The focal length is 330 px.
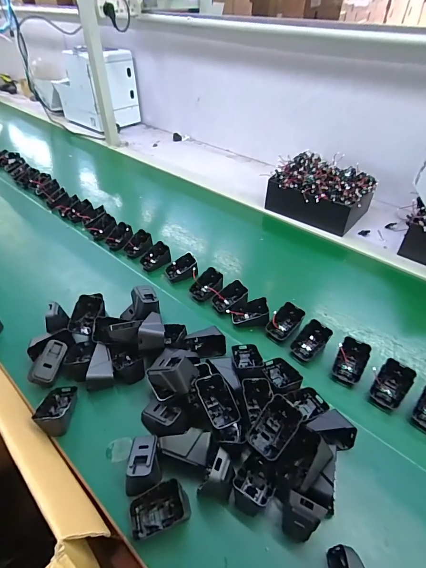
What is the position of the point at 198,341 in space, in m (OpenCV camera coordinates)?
(-0.025, 0.097, 0.549)

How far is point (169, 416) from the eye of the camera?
0.449 m

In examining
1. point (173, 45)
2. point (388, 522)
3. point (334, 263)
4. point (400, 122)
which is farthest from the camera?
point (173, 45)

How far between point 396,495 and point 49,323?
561mm

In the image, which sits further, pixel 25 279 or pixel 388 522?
pixel 25 279

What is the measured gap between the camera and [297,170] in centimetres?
83.7

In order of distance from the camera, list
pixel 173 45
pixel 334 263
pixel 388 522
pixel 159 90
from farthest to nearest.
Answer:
pixel 159 90
pixel 173 45
pixel 334 263
pixel 388 522

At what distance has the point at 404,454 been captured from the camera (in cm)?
44.2

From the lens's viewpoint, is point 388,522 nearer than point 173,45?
Yes

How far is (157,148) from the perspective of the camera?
126.5 centimetres

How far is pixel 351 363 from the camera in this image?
535 millimetres

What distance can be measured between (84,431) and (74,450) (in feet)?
0.083

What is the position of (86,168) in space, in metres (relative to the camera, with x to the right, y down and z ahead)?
(-0.648, -0.590, 1.660)

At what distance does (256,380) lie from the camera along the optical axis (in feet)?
1.487

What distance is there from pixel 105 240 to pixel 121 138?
2.391 ft

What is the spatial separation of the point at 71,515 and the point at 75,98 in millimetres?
1519

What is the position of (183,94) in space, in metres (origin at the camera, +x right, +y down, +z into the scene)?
(-0.117, -0.758, 1.301)

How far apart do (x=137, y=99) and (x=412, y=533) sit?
1.617m

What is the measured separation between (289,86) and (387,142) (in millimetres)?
350

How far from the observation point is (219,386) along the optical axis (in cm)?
45.9

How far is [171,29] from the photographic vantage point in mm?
1156

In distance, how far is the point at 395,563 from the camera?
0.358 meters
